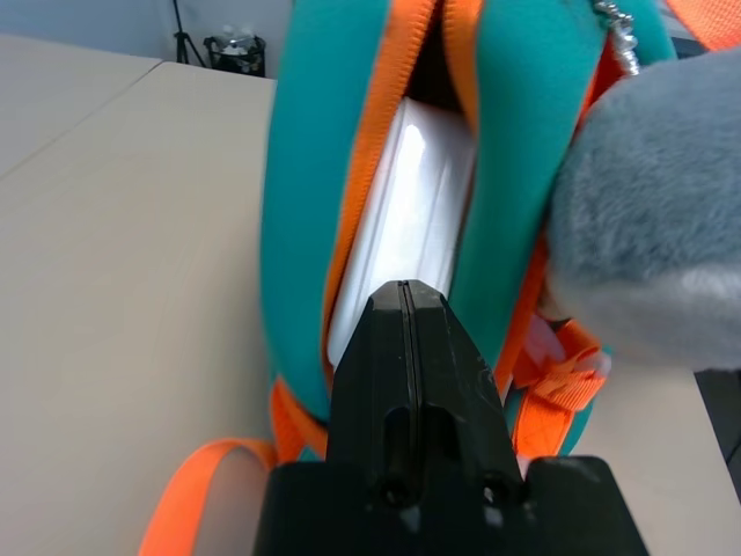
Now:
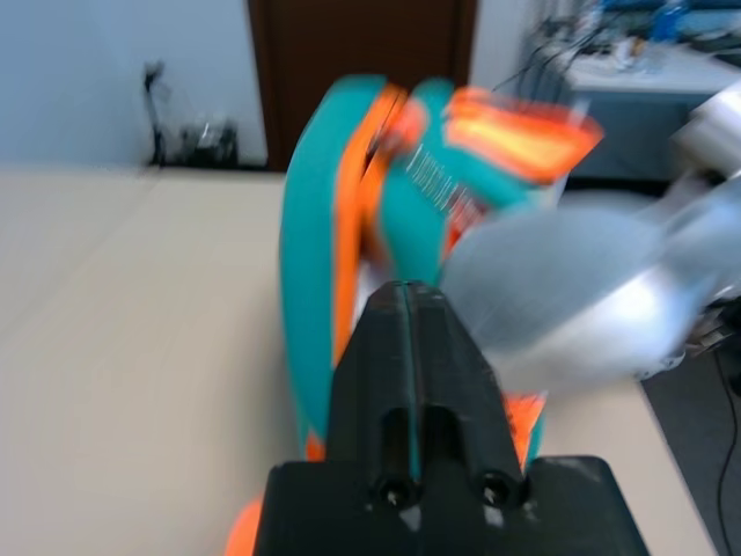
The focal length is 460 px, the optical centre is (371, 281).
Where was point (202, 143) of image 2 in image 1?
[228, 50]
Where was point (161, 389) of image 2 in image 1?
[131, 293]
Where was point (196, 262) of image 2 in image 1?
[194, 157]
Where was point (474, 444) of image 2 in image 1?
on the gripper
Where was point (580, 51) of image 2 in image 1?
out of view
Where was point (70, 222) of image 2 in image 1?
[56, 94]
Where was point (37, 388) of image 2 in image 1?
out of view
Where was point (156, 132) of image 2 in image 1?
[181, 33]
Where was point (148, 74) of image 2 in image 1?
out of view
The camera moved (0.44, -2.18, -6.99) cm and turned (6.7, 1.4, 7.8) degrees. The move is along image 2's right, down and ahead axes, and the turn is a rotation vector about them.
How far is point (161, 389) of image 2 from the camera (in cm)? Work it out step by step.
Match in image 1: (131, 293)
Lens distortion: small
With the camera's turn undone = (131, 293) rotated by (-6.7, -1.4, -7.8) degrees = (121, 382)
Disparity in x = 121 - 161 = -40 px
Pixels from centre = 121 - 371 = -250 px
Depth = (focal length * move right - pixels from centre * move ahead) / disparity = (460 * 0.44 - (-250) * (-6.99)) / (-40) = (202.4 - 1747.5) / (-40) = -1545.1 / (-40) = 38.6 cm
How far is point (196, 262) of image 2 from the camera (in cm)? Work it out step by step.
Match in image 1: (194, 157)
Lens distortion: small
With the camera's turn undone = (194, 157) rotated by (-6.7, -1.4, -7.8) degrees = (173, 237)
Disparity in y = 237 - 262 = -25 px
Pixels from centre = 237 - 281 = -44 px
Depth = (focal length * move down - pixels from centre * move ahead) / disparity = (460 * (-2.18) - (-44) * (-6.99)) / (-25) = (-1002.8 - 307.56) / (-25) = -1310.36 / (-25) = 52.4 cm
